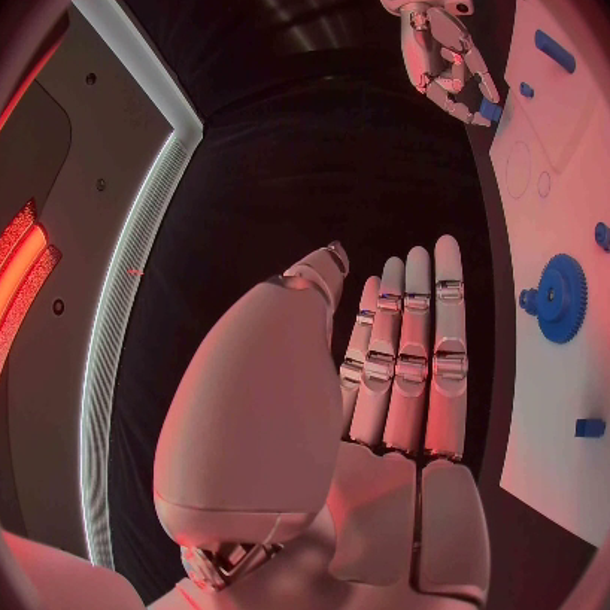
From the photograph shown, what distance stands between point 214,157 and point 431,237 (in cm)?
121.3

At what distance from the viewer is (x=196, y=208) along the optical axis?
97.2cm

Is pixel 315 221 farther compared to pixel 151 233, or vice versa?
pixel 151 233

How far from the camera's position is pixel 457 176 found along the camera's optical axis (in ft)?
1.87

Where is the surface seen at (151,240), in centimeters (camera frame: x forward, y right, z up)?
(106.1, -97.9, 34.2)

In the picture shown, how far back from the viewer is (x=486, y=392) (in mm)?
383

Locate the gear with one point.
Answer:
[557, 296]

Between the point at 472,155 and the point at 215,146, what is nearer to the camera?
the point at 472,155

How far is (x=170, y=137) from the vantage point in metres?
1.12

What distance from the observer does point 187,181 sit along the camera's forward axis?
1104 millimetres

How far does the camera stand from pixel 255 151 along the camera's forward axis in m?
0.93

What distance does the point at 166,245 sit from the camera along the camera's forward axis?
0.98m

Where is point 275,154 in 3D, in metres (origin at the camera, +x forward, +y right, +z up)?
(0.869, -0.143, 0.577)

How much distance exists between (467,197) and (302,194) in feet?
2.02

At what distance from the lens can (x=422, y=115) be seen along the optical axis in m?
0.68

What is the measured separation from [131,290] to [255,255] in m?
0.88

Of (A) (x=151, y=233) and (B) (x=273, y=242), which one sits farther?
(A) (x=151, y=233)

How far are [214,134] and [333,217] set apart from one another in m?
1.12
